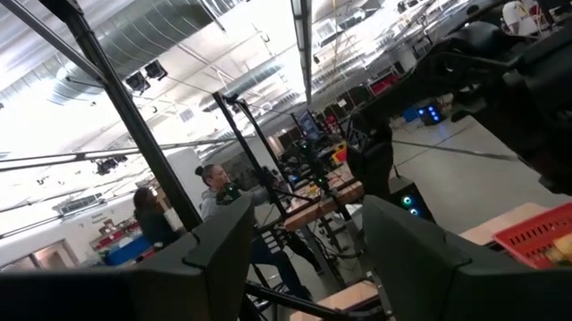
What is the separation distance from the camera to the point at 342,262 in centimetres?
248.7

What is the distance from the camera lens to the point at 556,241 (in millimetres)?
361

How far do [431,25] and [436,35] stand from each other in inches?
8.12

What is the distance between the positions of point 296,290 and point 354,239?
0.75 metres

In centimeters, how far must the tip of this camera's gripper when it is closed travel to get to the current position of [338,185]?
202.4

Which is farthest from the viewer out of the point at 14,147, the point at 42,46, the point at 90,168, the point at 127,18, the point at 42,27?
the point at 90,168

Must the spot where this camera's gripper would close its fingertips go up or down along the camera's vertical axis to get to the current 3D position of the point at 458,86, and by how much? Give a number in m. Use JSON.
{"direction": "up", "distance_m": 0.095}

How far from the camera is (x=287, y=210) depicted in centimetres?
220.2

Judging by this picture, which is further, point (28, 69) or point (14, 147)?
point (14, 147)

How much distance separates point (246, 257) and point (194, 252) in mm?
30

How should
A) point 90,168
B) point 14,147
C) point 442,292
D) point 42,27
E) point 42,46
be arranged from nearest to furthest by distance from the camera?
point 442,292
point 42,27
point 42,46
point 14,147
point 90,168

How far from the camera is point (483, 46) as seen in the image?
27.8 cm

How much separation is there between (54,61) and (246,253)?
2.87 metres

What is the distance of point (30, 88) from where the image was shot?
231.3 centimetres

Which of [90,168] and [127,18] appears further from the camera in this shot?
[90,168]

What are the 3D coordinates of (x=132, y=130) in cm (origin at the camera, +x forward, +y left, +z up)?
(69.1, 36.3, 6.6)

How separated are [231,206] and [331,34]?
553.9 centimetres

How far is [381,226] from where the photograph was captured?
0.09 meters

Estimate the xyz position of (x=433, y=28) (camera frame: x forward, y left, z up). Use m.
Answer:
(5.229, -2.709, 2.350)

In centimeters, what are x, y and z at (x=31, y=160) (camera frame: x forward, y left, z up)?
(281.9, 247.5, -2.7)

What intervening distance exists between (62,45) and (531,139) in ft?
2.70

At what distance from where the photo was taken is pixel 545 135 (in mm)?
269

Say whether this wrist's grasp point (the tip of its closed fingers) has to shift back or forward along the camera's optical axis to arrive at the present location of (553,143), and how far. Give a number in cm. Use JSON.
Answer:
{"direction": "forward", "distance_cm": 16.0}

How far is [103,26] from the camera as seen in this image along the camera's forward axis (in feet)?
7.38

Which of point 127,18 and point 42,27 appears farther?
point 127,18

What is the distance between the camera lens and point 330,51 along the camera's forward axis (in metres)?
5.28

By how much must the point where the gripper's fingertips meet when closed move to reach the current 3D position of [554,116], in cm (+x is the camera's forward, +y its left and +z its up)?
(15.0, -23.3, 5.6)
